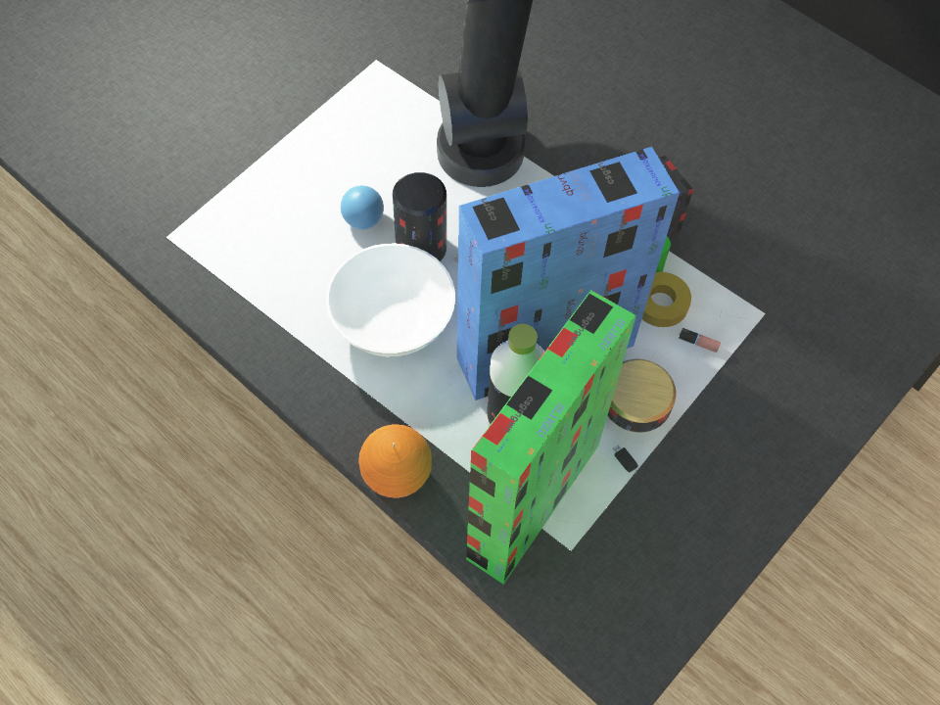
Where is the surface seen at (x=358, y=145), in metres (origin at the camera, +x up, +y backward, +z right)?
(0.285, -1.529, -0.153)

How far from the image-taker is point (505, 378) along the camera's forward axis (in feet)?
3.91

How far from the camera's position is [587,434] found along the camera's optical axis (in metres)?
1.19

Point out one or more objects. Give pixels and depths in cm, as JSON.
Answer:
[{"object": "plug", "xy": [625, 458], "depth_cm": 130.1}, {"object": "box", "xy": [544, 436], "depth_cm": 98.9}]

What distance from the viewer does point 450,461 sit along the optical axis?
1.30 meters

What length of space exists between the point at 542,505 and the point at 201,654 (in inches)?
34.55

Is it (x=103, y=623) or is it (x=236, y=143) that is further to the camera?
(x=103, y=623)

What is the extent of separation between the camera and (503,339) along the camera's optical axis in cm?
123.3

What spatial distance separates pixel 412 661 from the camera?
1.81 meters

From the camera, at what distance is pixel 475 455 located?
985 millimetres

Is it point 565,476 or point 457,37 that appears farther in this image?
point 457,37

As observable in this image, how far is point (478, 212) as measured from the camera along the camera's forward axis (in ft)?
3.58

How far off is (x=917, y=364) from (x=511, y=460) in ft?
2.17

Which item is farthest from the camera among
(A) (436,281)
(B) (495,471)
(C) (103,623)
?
(C) (103,623)

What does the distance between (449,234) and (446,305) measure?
5.25 inches

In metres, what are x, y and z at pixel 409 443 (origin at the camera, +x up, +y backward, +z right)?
(-0.101, -1.233, -0.067)

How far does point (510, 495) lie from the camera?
39.72 inches

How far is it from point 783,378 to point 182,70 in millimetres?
938
